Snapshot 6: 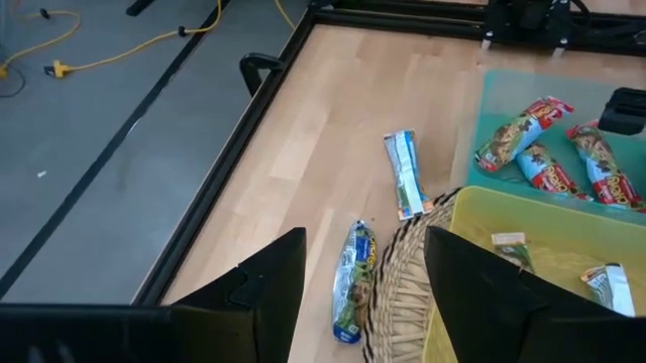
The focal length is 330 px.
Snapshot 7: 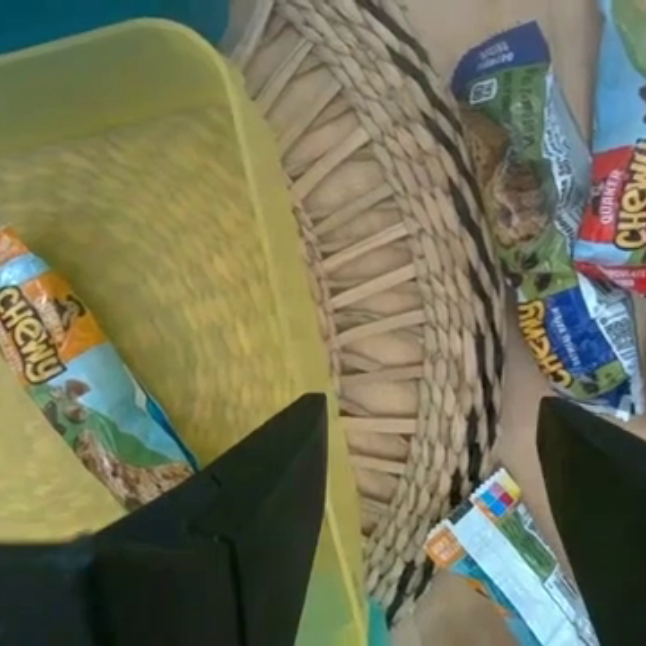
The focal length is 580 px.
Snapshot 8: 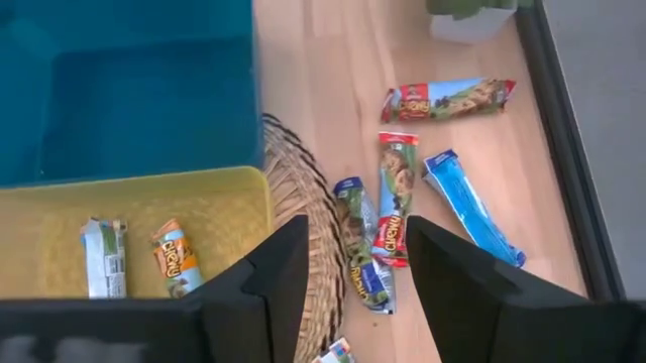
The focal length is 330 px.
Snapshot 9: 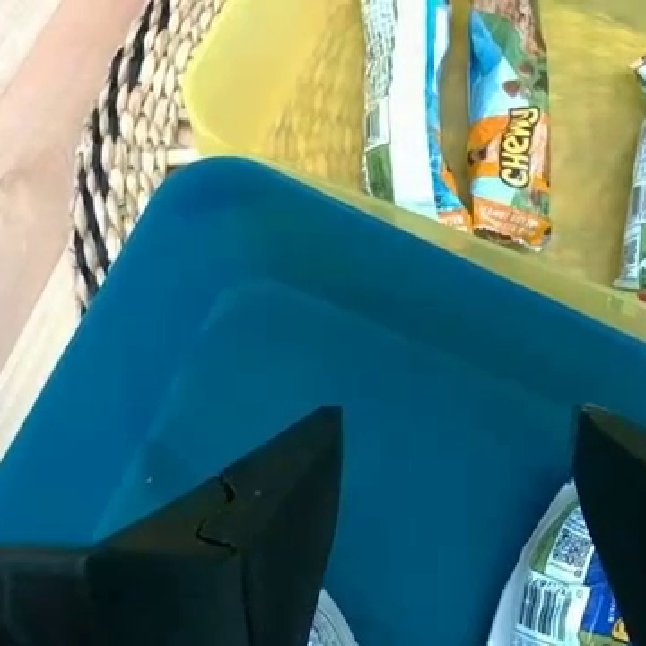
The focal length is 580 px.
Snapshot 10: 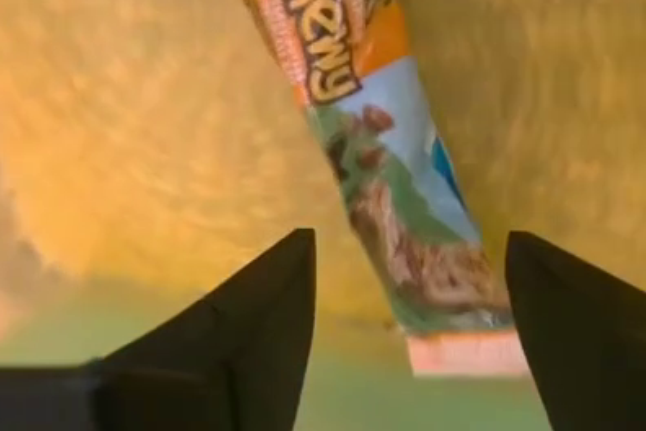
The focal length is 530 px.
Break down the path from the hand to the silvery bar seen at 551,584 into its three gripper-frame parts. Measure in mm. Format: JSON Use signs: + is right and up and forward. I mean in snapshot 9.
{"right_mm": 41, "up_mm": -80, "forward_mm": 45}
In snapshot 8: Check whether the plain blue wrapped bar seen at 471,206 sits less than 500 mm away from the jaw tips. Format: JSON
{"answer": true}
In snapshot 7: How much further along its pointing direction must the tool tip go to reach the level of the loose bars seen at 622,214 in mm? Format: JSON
{"answer_mm": 86}
